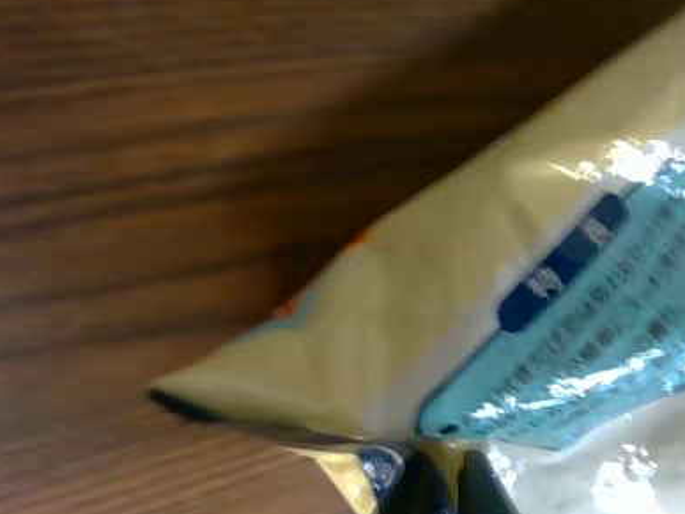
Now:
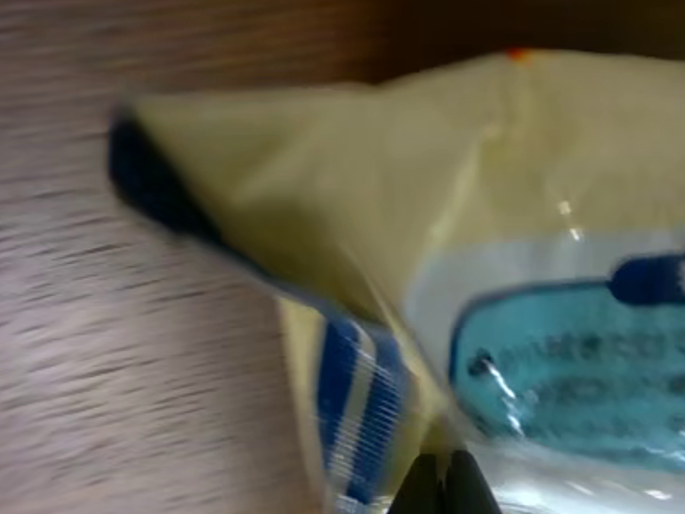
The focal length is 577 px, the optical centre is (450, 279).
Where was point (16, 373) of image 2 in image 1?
out of view
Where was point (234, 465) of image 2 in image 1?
out of view
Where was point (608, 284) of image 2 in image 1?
moved
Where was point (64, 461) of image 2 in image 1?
out of view
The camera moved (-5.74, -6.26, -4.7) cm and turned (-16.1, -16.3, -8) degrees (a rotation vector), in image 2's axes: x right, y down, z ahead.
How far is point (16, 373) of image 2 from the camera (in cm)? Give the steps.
In image 1: out of view, so can't triangulate
Depth ~ 9.5 cm
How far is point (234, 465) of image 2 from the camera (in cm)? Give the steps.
In image 1: out of view, so can't triangulate
Depth ~ 11.9 cm
